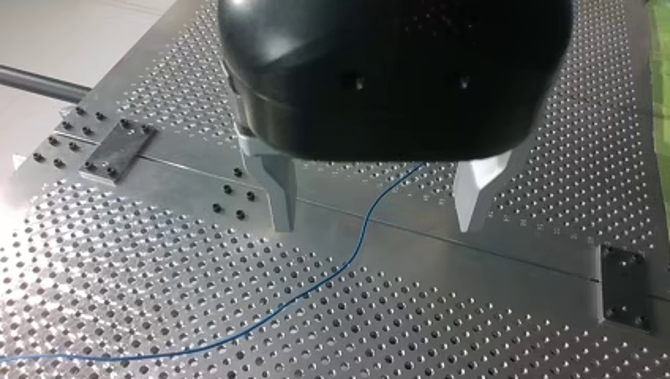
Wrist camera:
Between point x=46, y=60 and point x=54, y=221, the one closer to the camera is point x=54, y=221.
Looking at point x=566, y=210 and point x=225, y=285, what sits nearer the lens is point x=225, y=285.
Seen from the camera, point x=101, y=207 lies at a depth of 56 centimetres.
